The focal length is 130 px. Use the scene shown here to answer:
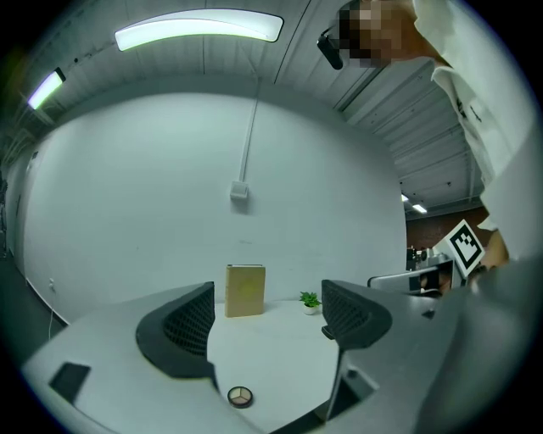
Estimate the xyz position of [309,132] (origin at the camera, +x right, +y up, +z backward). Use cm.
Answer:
(31.1, 70.3, -90.9)

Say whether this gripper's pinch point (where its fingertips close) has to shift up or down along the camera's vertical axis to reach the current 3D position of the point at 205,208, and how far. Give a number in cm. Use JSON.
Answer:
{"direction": "up", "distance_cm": 10.2}

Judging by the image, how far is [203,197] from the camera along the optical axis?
0.63m

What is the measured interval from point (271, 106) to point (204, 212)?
994mm

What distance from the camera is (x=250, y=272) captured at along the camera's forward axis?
507 mm

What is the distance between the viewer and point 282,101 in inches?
35.61

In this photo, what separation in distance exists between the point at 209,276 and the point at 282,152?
2.852ft

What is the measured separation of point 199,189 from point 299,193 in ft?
1.91

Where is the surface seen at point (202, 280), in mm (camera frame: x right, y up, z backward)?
(-348, -313, -564)

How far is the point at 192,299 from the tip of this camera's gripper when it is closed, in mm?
74

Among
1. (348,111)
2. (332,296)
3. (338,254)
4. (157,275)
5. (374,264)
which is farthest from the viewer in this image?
(348,111)

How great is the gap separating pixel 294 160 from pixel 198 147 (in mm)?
624

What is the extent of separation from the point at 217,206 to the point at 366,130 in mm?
1962

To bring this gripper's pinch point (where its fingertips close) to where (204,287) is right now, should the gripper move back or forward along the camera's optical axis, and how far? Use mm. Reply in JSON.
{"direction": "back", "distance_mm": 34}

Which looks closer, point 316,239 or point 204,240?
point 204,240

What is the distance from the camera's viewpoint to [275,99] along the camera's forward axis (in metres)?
0.89

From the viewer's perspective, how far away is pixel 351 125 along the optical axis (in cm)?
111.3

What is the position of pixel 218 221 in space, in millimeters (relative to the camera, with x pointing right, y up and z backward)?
(-272, -18, -632)

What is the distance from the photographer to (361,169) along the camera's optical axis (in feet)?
3.36

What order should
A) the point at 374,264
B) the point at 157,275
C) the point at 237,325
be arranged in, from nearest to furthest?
the point at 237,325, the point at 157,275, the point at 374,264

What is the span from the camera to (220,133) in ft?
2.31

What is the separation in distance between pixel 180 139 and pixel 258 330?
1.08 m

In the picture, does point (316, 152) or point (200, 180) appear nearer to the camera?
point (200, 180)

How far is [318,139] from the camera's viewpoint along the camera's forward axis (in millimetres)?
924

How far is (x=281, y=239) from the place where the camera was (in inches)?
27.90

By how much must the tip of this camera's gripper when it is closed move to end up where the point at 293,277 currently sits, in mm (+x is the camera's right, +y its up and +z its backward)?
(118, -290, -584)

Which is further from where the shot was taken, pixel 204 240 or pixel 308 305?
pixel 204 240
